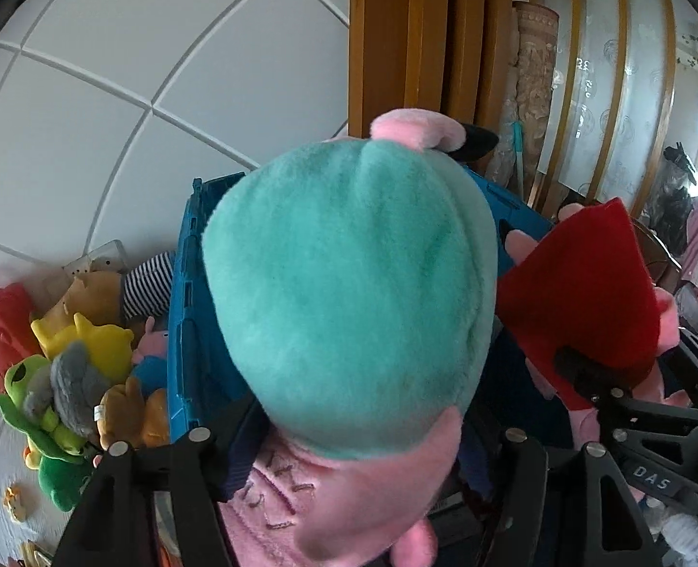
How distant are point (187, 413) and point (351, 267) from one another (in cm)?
12.8

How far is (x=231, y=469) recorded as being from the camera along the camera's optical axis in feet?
0.205

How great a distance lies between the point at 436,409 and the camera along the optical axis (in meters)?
0.075

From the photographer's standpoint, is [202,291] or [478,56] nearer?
[202,291]

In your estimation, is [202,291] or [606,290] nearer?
[606,290]

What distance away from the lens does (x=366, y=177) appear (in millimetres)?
73

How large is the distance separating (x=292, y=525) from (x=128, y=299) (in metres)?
0.606

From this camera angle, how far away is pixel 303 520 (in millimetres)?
69

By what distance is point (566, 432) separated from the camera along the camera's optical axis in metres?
0.273

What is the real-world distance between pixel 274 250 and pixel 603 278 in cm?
15.1

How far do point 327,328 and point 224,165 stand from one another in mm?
648

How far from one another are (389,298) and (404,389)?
0.078ft

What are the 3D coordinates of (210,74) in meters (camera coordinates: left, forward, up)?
(0.282, 0.446, 0.430)

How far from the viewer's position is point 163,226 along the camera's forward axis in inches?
22.91

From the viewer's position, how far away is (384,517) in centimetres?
7.2

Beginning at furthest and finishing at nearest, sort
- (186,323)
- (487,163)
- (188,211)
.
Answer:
1. (487,163)
2. (188,211)
3. (186,323)

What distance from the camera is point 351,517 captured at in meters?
0.069

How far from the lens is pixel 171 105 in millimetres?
441

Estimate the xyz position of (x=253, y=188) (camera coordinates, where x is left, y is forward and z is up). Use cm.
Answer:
(2.6, 7.5, 2.6)

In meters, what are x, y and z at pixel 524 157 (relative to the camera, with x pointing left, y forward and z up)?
(-0.626, 0.862, 0.463)

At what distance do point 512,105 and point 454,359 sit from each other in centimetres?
104.1

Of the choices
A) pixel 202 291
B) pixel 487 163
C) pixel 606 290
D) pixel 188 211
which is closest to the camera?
pixel 606 290

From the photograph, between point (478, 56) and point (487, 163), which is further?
point (487, 163)
